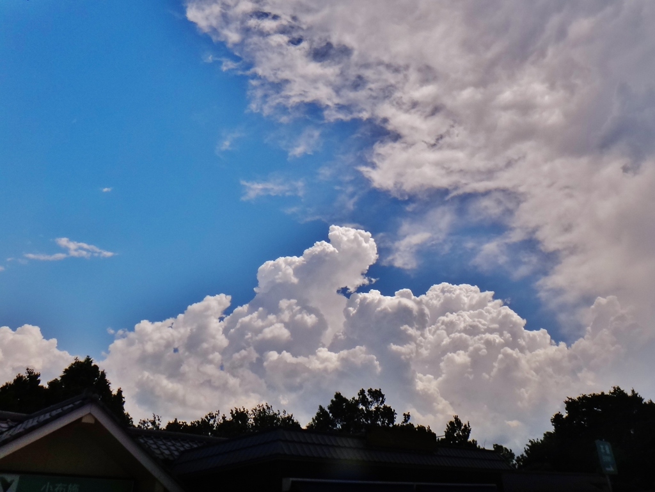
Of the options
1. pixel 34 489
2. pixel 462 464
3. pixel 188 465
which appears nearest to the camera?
pixel 34 489

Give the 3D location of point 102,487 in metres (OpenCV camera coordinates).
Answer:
(-6.11, 6.55, 13.67)

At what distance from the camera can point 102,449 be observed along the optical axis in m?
13.9

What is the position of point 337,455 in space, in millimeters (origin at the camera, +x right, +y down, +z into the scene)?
(282, 5969, 14320)

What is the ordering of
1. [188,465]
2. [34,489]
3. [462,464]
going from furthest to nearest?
[462,464] → [188,465] → [34,489]

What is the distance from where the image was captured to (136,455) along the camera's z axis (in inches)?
506

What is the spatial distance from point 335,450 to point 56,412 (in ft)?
24.3

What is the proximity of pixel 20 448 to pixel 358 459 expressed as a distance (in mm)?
8740

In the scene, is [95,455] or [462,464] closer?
[95,455]

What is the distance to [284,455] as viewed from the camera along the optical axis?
12.8 meters

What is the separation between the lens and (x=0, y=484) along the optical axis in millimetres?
11977

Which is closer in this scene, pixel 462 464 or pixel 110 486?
pixel 110 486

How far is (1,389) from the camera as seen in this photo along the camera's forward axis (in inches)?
2283

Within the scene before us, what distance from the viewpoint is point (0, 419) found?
47.4ft

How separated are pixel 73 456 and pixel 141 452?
2016 mm

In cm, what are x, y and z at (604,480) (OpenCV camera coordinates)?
(1738, 1475, 3162)

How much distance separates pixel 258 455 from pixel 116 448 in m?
3.87

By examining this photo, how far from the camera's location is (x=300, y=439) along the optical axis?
1391cm

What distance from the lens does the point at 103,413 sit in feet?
41.1

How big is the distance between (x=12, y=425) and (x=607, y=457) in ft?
84.3

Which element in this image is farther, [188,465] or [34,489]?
[188,465]

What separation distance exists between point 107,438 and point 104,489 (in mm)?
1521

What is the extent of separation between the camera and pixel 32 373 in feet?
204
